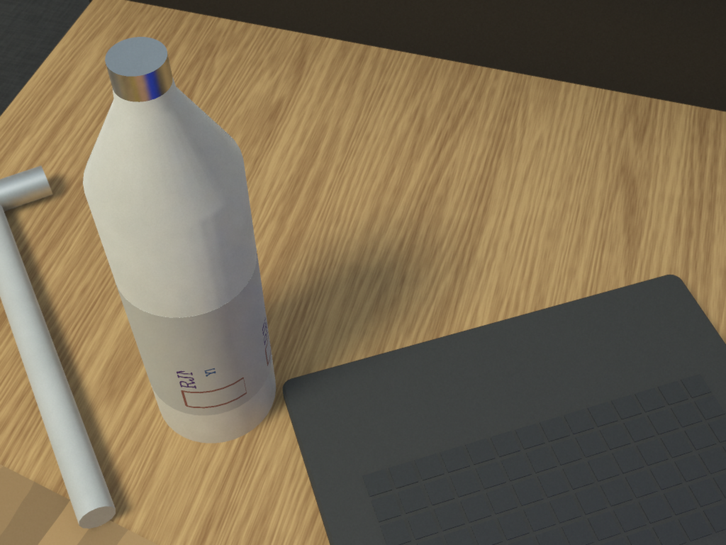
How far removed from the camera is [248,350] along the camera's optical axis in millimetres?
602

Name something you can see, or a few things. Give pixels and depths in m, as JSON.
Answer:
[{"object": "bottle", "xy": [181, 248], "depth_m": 0.497}]

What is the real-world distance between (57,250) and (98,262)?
0.130ft

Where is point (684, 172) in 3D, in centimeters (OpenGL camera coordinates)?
(28.9, 9.0, -83.3)

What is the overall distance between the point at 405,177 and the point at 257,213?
137 millimetres

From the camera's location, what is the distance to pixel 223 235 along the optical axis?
0.509 metres

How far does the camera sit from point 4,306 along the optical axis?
0.717m

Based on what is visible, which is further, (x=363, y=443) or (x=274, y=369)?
(x=274, y=369)

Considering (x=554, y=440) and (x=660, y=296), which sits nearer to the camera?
(x=554, y=440)

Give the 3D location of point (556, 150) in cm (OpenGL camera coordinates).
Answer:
(17.8, 11.2, -85.1)

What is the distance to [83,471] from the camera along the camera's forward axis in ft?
2.044

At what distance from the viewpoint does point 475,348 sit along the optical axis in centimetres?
70.2

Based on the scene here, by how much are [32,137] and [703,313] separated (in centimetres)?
61.2

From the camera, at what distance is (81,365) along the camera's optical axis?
2.320 ft

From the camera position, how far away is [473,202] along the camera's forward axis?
81.1 centimetres

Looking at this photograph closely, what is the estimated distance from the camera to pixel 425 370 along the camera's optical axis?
2.262 ft

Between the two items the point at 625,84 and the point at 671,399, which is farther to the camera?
the point at 625,84

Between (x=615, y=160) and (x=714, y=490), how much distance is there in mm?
328
